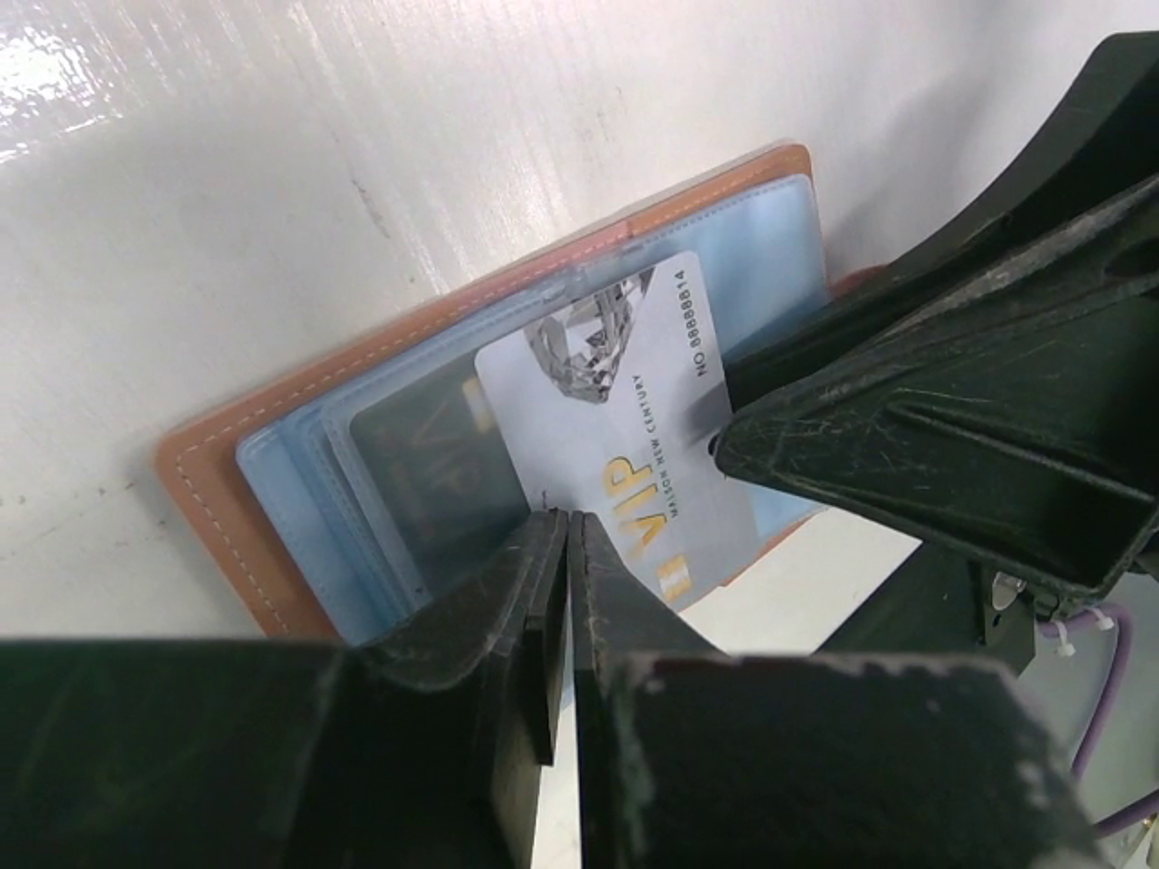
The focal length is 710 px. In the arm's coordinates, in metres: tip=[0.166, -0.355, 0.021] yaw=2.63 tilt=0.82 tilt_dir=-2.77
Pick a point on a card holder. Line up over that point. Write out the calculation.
Card holder: at (203, 478)
Going straight down, the gripper lands at: (536, 491)
Gap right in the picture ≈ -0.065 m
Gap up in the picture ≈ 0.016 m
Picture right, in the arm's axes = (cos(yaw), sin(yaw)) = (cos(2.63), sin(2.63)) = (-0.872, 0.490)
Picture up, in the arm's axes = (-sin(yaw), cos(yaw)) = (-0.490, -0.872)
Move = gap right × picture right + gap up × picture up = -0.065 × (-0.872, 0.490) + 0.016 × (-0.490, -0.872) = (0.049, -0.046) m
New position = tip + move = (0.166, -0.355) + (0.049, -0.046) = (0.215, -0.401) m
Distance to move = √(0.049² + (-0.046)²) = 0.067 m
Already lined up (within 0.02 m)? 0.067 ≥ 0.02, so no
